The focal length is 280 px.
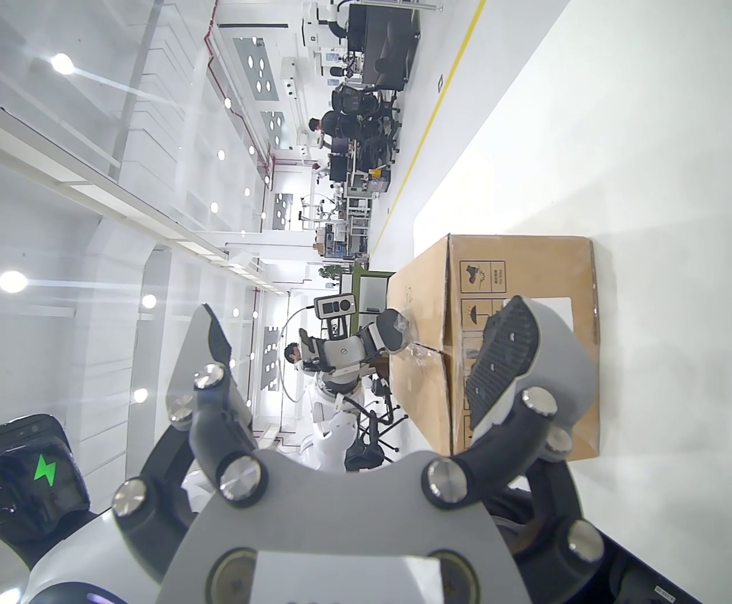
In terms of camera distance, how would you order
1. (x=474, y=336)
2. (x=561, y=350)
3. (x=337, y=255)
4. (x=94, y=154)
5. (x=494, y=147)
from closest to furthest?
(x=561, y=350), (x=474, y=336), (x=494, y=147), (x=94, y=154), (x=337, y=255)

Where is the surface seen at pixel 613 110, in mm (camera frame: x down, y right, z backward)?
(-182, 251, -244)

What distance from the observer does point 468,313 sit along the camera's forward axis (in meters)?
0.253

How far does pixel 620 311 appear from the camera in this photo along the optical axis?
9.79 inches

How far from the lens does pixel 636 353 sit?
0.759ft

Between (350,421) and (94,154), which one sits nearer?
(350,421)

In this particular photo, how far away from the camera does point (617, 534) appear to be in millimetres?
231

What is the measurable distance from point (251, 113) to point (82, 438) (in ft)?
22.855

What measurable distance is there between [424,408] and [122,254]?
553.5 cm

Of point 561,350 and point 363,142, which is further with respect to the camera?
point 363,142

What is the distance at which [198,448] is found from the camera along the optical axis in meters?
0.064

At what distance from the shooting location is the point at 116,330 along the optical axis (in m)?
4.130

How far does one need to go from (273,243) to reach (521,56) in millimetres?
5721

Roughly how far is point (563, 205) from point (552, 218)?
2.2 cm

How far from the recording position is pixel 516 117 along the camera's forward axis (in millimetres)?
407

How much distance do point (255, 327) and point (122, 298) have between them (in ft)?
10.711

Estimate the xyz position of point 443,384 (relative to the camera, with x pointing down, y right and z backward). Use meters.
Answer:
(0.092, 0.083, -0.272)

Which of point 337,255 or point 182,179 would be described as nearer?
point 182,179

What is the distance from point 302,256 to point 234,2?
4.889 meters

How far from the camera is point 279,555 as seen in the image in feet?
0.139

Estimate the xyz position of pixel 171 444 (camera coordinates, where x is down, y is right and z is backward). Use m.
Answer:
(0.042, -0.052, -0.072)

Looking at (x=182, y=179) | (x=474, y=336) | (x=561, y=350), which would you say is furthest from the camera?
(x=182, y=179)

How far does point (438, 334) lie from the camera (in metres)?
0.286
